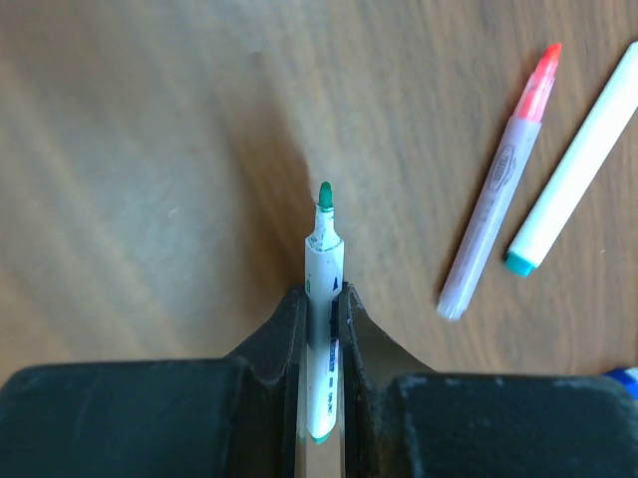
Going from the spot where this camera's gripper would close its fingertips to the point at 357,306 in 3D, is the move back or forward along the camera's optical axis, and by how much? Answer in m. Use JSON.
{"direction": "back", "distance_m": 0.032}

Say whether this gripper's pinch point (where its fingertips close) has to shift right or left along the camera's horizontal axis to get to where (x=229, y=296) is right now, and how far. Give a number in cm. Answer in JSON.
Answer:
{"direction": "left", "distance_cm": 3.6}

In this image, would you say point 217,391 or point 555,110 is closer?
point 217,391

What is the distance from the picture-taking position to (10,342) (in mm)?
140

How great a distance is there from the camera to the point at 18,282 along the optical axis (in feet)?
0.435

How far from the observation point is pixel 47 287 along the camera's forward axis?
135 mm

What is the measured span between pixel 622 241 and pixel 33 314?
24.2cm

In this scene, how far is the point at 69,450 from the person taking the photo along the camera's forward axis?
0.098ft

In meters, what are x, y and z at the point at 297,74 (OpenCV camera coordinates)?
(-0.009, -0.055, 0.125)

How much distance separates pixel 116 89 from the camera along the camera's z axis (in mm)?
117

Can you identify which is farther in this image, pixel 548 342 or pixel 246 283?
pixel 548 342

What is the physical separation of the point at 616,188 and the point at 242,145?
155mm

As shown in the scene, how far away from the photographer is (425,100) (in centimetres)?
13.6

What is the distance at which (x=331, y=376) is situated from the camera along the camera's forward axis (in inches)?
5.58

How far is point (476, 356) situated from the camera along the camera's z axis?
18.3cm

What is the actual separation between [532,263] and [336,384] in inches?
3.63

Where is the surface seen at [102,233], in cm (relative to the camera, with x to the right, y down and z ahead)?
(-7.6, -0.4, 13.2)

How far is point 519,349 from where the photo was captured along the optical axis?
0.614 ft

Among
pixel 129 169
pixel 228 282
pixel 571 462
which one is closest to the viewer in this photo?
pixel 571 462

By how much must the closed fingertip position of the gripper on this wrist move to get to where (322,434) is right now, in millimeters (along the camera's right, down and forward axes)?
(0, 59, 8)

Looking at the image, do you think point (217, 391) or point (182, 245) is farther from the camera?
point (182, 245)

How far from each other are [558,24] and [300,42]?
0.298 ft

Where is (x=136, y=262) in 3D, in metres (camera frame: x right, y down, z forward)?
(-0.067, 0.006, 0.138)

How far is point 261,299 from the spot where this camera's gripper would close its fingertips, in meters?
0.024

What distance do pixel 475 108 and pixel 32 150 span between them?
14.7 cm

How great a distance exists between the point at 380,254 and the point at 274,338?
73 millimetres

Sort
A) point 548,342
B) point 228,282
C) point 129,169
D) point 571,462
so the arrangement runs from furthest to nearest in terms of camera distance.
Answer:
point 548,342, point 228,282, point 129,169, point 571,462
